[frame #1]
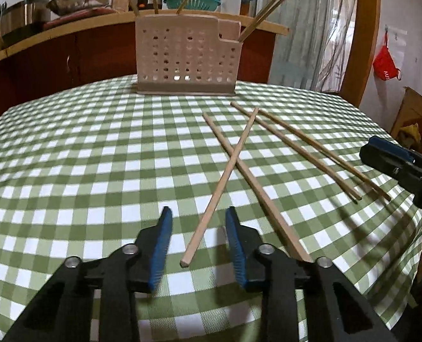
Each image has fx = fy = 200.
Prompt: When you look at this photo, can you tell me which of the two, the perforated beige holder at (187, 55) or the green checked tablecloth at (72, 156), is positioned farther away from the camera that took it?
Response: The perforated beige holder, it's more distant.

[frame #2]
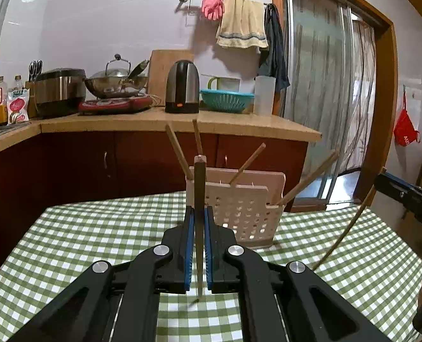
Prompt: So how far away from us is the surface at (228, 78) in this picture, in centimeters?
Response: It's 91.3 cm away.

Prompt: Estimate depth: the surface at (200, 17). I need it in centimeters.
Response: Its depth is about 92.4 cm.

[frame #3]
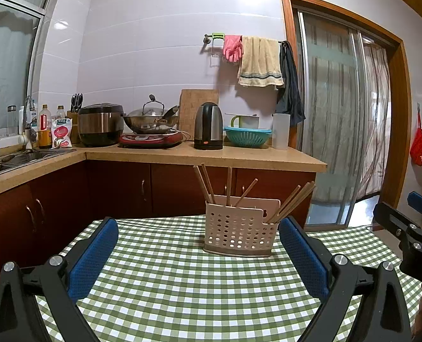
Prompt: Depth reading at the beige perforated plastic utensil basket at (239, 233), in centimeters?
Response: I'd say 45.8 cm.

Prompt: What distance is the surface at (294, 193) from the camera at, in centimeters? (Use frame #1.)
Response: Close to 17.0 cm.

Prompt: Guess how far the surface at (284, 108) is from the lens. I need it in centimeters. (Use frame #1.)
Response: Estimated at 33.8 cm.

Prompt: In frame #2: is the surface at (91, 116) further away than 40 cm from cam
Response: yes

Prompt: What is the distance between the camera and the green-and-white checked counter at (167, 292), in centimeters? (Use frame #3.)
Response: Around 34.1 cm.

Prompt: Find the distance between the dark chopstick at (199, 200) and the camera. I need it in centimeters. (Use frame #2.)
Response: I'd say 11.2 cm.

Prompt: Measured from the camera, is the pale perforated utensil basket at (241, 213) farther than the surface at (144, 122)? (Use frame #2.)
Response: no

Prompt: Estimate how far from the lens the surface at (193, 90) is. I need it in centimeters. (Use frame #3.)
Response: Depth: 123.6 cm.

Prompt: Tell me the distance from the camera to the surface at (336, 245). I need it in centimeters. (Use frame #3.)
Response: The camera is 49.0 cm from the surface at (336, 245).

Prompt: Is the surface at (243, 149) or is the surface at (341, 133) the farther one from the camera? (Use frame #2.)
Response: The surface at (341, 133) is further.

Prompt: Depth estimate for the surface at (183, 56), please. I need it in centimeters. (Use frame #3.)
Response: I'd say 119.7 cm.

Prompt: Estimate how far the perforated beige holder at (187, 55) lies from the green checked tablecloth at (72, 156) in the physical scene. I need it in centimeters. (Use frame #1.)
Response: Close to 23.3 cm.

